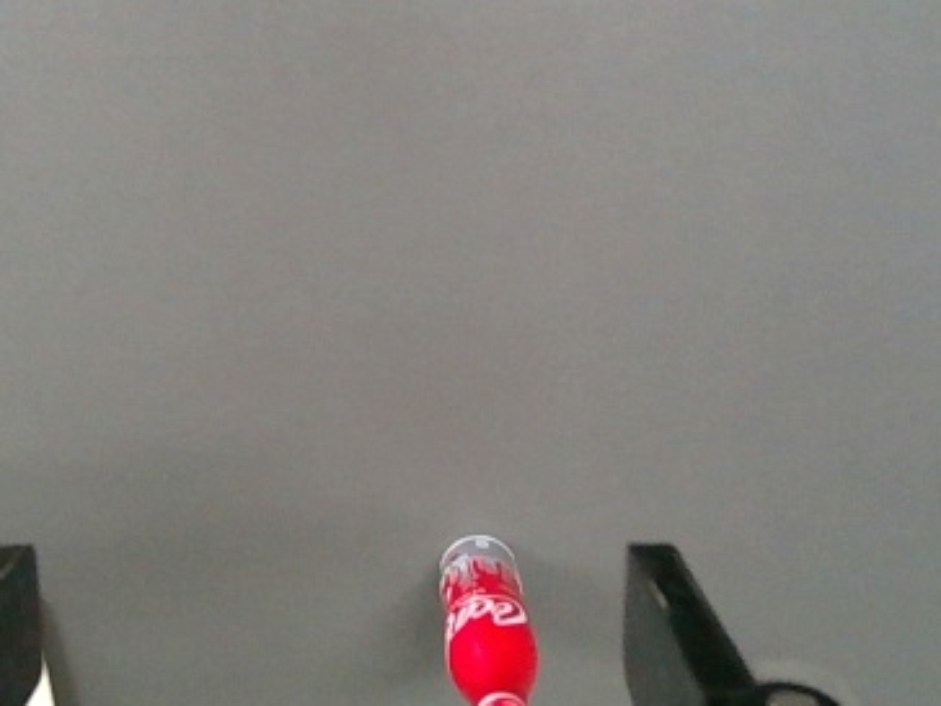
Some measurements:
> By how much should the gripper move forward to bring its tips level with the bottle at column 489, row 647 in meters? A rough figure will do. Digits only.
0.37
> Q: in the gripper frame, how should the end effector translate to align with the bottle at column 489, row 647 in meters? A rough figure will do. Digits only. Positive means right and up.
(0.07, -0.23)
